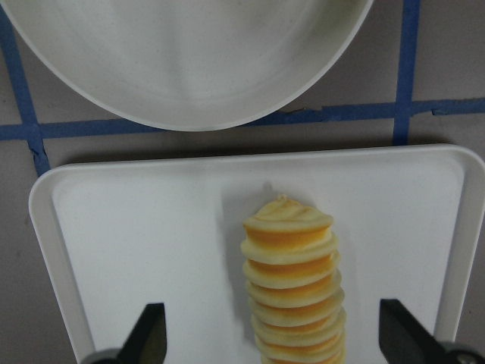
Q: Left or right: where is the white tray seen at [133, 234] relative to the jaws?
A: Left.
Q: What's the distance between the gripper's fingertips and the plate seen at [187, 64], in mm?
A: Approx. 142 mm.
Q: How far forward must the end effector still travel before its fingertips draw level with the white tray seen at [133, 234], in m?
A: Approx. 0.095 m.
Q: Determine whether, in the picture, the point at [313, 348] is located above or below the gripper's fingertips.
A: Below.
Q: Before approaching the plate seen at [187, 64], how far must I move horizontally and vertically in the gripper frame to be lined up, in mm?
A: Left: 45 mm, then up: 121 mm.
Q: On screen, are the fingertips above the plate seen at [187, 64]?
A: No.
